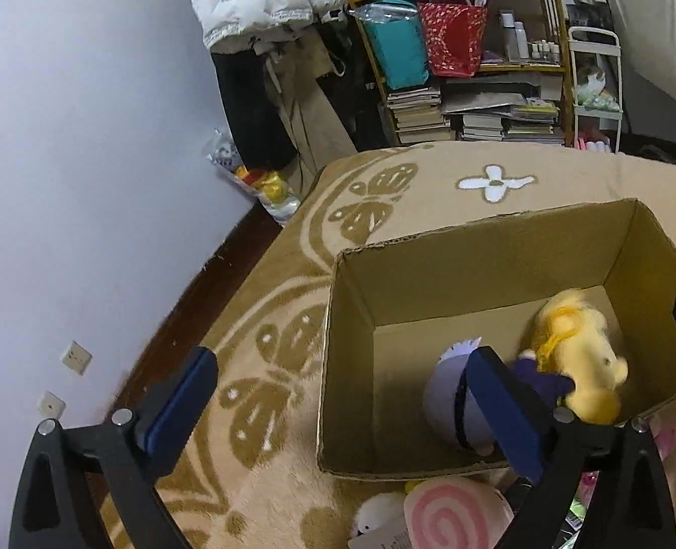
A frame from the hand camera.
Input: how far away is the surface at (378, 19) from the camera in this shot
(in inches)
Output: 28.6 in
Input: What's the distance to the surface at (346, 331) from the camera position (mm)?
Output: 207 mm
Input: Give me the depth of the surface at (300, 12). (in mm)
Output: 596 mm
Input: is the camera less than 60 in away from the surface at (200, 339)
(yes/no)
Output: yes
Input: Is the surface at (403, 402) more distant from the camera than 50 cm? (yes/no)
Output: no
